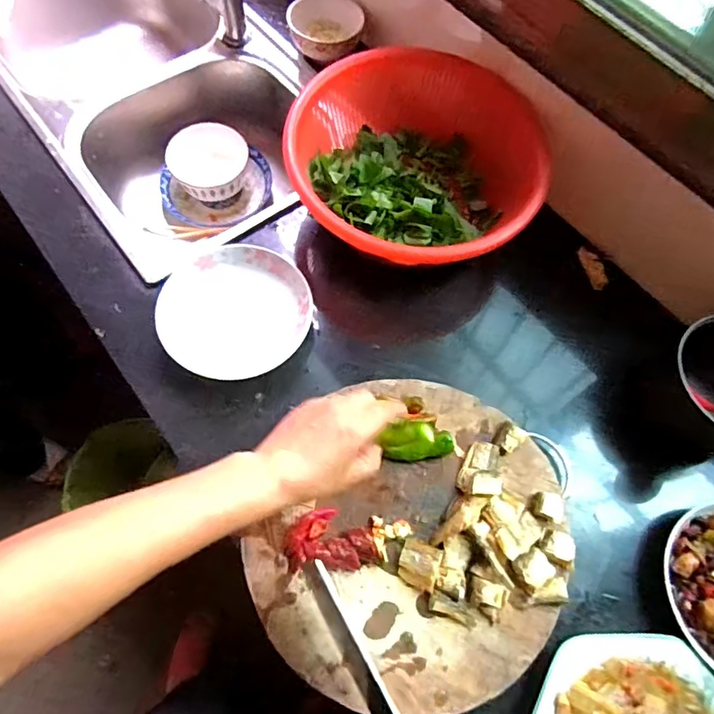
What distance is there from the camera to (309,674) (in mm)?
458

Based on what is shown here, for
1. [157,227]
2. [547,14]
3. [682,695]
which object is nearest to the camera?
[682,695]

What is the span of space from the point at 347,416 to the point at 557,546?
0.26 meters

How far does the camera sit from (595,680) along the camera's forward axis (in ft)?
1.55

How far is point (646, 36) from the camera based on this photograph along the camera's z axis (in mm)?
518

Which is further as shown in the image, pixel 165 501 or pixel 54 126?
pixel 54 126

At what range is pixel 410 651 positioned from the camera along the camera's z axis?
18.35 inches

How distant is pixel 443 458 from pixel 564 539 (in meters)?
0.14

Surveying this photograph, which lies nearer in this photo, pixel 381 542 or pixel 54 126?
pixel 381 542

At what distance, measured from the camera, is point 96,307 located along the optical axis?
2.025 feet

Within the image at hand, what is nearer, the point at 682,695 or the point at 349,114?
the point at 682,695

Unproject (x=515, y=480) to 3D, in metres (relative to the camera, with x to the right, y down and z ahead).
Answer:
(0.164, 0.128, 0.537)

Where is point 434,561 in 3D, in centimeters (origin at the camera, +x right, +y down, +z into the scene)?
(7.1, 18.9, 47.9)

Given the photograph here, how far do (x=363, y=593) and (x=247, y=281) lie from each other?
376 mm

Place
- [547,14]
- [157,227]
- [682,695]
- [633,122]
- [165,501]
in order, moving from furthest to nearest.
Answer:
[157,227] > [547,14] > [633,122] > [682,695] > [165,501]

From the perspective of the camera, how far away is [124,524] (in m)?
0.32

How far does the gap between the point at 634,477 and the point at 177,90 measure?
0.87 meters

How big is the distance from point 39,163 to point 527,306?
0.71 meters

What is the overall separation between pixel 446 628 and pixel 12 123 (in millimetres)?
858

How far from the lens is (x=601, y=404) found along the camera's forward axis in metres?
0.71

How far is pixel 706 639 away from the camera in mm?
485

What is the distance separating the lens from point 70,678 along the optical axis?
3.176ft

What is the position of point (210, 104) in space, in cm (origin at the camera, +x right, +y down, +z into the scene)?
(-23.7, -40.8, 83.7)
